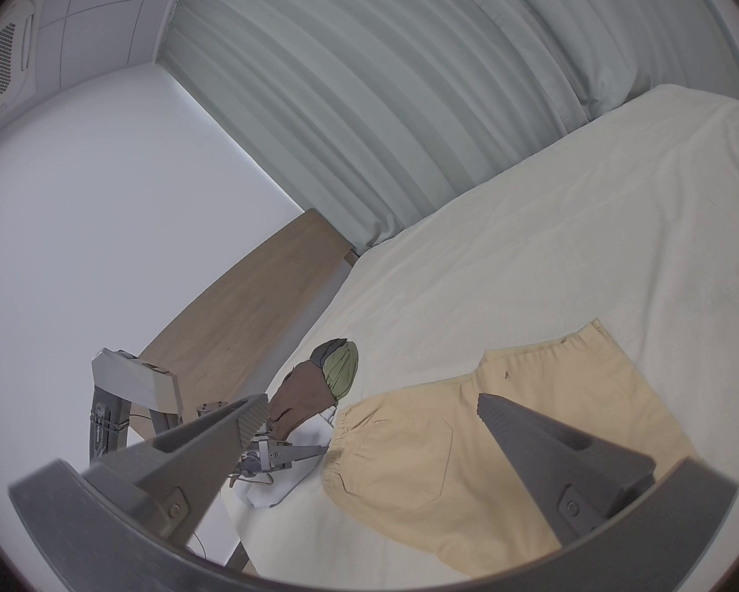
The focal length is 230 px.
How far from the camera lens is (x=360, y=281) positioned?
3.571ft

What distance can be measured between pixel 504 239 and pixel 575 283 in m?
0.26

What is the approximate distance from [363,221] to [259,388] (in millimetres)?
1070

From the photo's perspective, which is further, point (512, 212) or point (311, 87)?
point (311, 87)

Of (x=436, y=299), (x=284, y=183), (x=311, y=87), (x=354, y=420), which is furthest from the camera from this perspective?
(x=284, y=183)

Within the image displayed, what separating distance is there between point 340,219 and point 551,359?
1.34 m

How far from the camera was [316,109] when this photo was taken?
0.98 metres

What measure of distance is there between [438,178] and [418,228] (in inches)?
11.10

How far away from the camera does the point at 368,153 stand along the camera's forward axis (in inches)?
43.20

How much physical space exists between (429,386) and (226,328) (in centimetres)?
91.2

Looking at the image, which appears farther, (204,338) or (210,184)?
(210,184)

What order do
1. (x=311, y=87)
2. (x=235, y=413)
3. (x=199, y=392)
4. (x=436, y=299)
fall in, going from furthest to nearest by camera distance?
1. (x=311, y=87)
2. (x=199, y=392)
3. (x=436, y=299)
4. (x=235, y=413)

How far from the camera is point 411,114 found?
863 millimetres

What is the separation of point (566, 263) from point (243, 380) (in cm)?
111.1

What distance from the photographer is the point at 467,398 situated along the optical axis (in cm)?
28.0

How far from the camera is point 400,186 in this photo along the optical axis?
117.3 centimetres

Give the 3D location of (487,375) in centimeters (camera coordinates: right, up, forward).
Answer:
(13.6, -9.4, 24.2)

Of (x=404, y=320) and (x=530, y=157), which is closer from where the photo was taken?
(x=404, y=320)

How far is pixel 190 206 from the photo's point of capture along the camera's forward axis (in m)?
0.98

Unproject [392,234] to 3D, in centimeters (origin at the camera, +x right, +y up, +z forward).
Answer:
(14.0, 36.8, 135.3)

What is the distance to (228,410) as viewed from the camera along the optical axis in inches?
2.82

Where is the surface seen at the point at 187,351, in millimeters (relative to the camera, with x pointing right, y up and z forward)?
(-736, -233, 767)

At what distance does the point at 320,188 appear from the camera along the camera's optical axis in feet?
4.25
